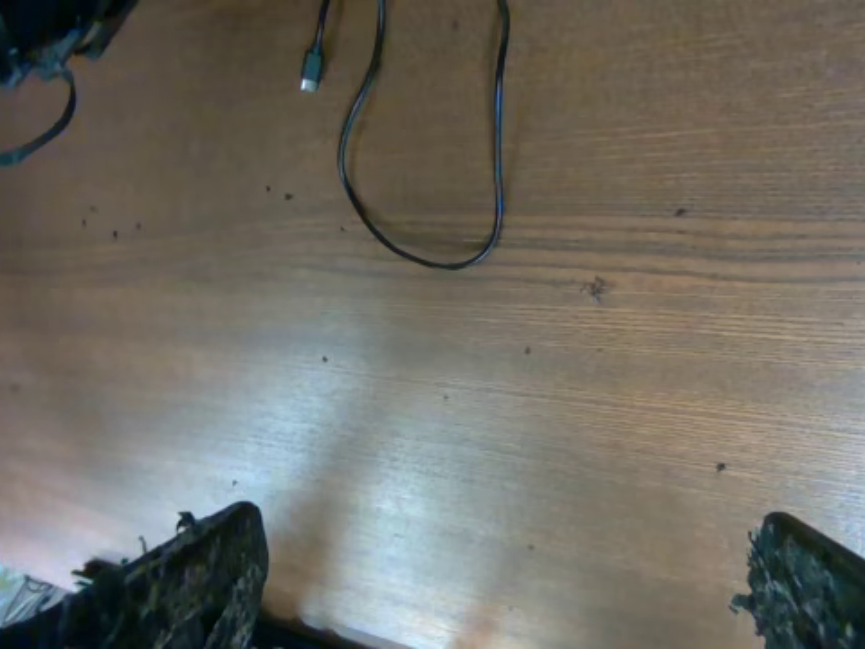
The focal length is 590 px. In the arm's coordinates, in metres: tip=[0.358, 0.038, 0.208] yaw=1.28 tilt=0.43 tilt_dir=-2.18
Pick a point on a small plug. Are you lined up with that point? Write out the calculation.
Small plug: pixel (314, 56)
Going straight down, the gripper lands at: (695, 275)
Gap right in the image ≈ -0.217 m
Gap up in the image ≈ 0.108 m
Image right, in the arm's axes = (cos(yaw), sin(yaw)) = (cos(1.28), sin(1.28)) = (0.287, 0.958)
Image up, in the arm's axes = (-sin(yaw), cos(yaw)) = (-0.958, 0.287)
Move = gap right × image right + gap up × image up = -0.217 × (0.287, 0.958) + 0.108 × (-0.958, 0.287) = (-0.166, -0.177) m
Goal = tip + move = (0.358, 0.038) + (-0.166, -0.177) = (0.192, -0.139) m
Length of the move = √((-0.166)² + (-0.177)²) = 0.243 m
Lined up (within 0.02 m)? 0.243 ≥ 0.02, so no
